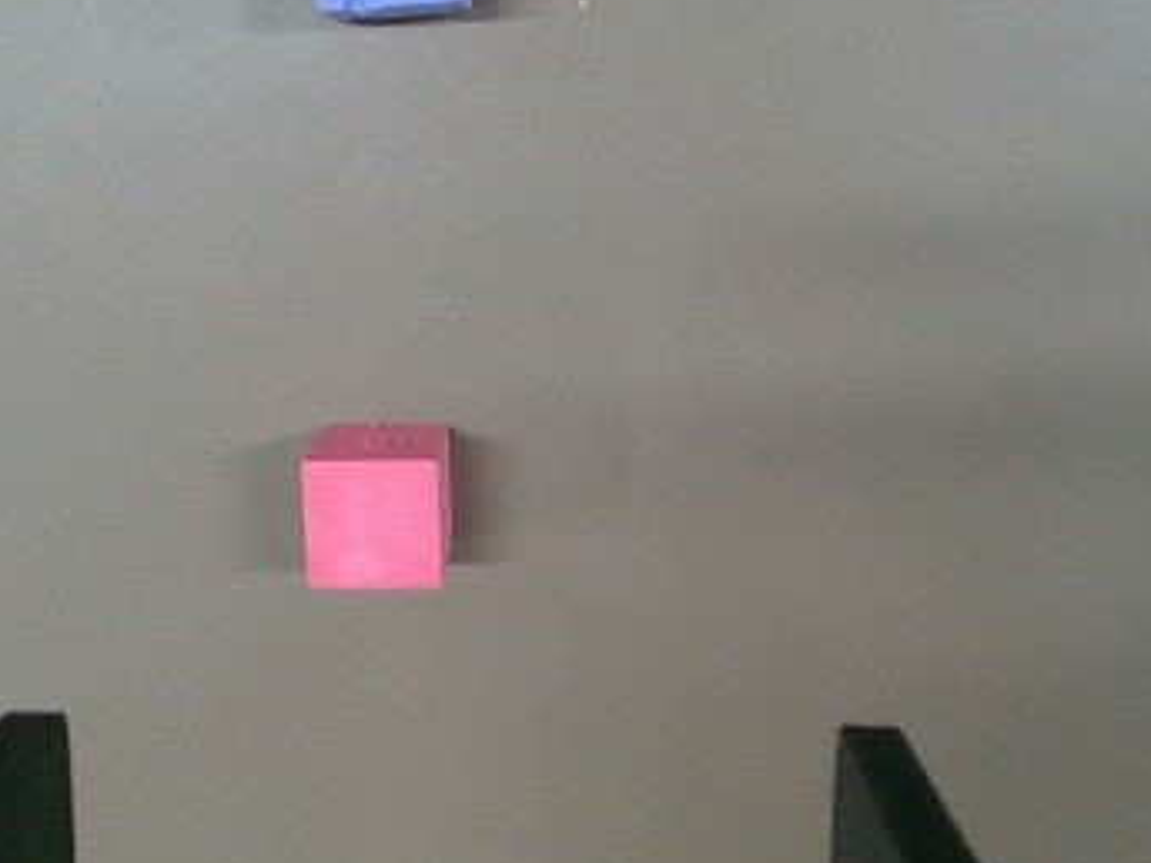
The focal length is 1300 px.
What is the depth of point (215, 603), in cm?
63.6
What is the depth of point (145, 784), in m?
0.652
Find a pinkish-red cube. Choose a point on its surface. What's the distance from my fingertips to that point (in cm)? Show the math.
Where the fingertips would meet: pixel (454, 798), depth ≈ 16.4 cm
Pinkish-red cube: pixel (373, 476), depth ≈ 56.4 cm
Forward = object depth - fingertip depth = 56.4 - 16.4 = 40.0 cm
Right of the fingertips ≈ -6.0 cm
Down from the fingertips ≈ 1.1 cm
Distance = sqrt(forward^2 + right^2 + down^2) = sqrt(40.0^2 + (-6.0)^2 + 1.1^2) = 40.5 cm
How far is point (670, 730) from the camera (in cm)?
64.5
